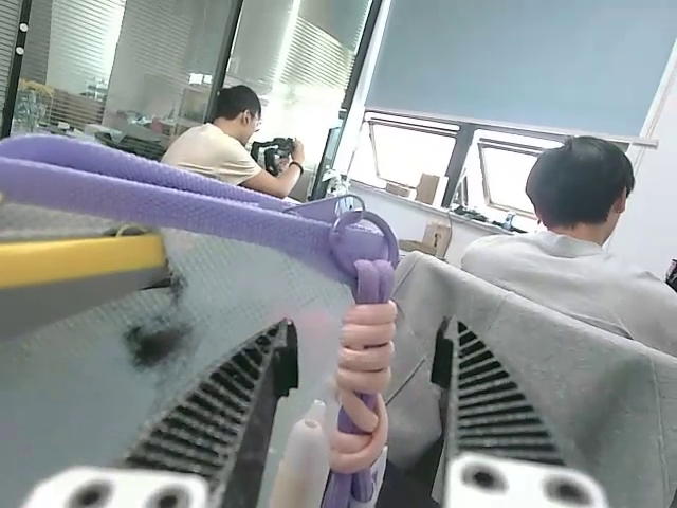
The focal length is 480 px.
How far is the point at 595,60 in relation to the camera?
9.024ft

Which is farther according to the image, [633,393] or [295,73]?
[295,73]

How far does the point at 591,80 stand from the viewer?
2751 millimetres

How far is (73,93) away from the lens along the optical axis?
10.396 ft

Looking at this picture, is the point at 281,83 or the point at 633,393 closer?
the point at 633,393

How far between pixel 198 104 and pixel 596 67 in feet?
8.750

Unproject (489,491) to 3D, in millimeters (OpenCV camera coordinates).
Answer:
(24, 36, 72)

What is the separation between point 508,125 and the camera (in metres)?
3.097

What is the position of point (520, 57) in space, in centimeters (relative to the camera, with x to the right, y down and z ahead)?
(122.4, -123.5, 310.8)

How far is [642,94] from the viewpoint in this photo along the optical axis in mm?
2514

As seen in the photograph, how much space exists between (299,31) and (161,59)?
3.734 ft

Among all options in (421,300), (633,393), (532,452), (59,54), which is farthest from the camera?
(59,54)

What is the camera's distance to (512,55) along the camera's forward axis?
315.6 centimetres

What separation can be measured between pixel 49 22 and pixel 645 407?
3.566m

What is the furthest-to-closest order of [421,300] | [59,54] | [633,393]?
[59,54], [421,300], [633,393]

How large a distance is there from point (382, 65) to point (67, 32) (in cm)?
232.9

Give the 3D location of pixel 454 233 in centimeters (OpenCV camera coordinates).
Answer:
(78.4, -10.0, 305.3)

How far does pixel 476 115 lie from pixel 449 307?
9.212ft

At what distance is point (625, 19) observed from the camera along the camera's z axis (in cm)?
264.8

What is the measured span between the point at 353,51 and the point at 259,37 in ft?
2.897

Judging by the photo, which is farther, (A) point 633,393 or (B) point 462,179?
(B) point 462,179

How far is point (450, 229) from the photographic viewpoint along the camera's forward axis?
305.1cm

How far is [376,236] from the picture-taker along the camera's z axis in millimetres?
163
